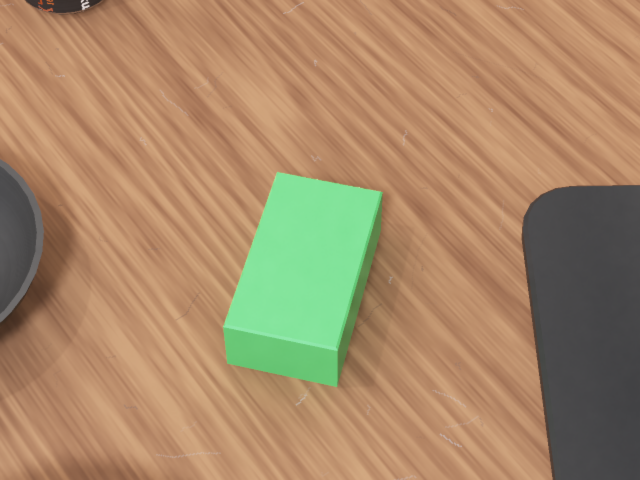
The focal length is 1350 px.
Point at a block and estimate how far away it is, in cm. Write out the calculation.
Pixel: (304, 279)
Edges: (275, 373), (329, 182)
Apparent size = √((329 − 275)² + (373 − 182)²) = 198 px
Actual size ≈ 9.0 cm
Distance from the camera = focal length × actual size ÷ apparent size = 1350 × 9.0 ÷ 198 = 61.4 cm
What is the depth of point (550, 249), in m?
0.606
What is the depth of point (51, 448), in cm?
55.8
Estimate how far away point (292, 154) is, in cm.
65.3
